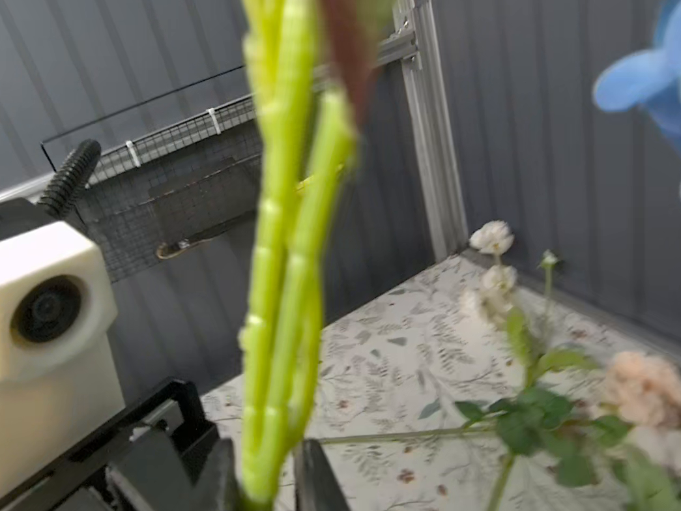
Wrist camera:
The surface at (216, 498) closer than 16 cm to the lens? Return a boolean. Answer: true
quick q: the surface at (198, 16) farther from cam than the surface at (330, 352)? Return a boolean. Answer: false
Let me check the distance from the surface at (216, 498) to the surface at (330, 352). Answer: 65.4 cm
